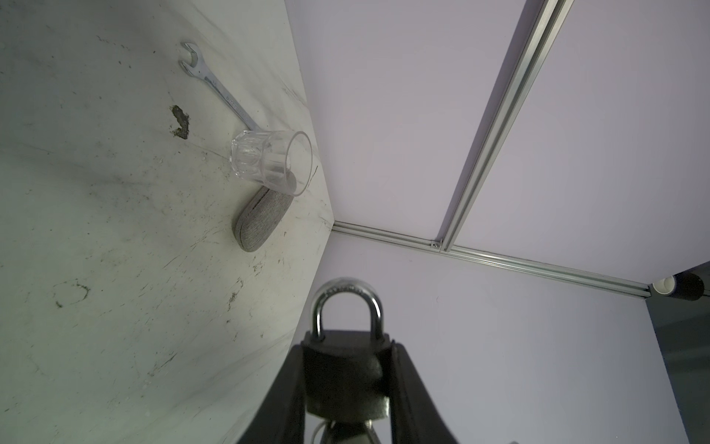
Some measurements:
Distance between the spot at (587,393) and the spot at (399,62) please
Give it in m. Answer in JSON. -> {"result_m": 0.858}
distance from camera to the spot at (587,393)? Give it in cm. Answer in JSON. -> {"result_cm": 62.4}
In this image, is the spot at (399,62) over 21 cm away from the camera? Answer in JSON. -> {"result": true}
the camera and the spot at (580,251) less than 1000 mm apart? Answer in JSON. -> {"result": true}
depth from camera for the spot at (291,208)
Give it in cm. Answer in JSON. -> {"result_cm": 54.5}
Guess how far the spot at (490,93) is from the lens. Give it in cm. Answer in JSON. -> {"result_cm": 43.8}
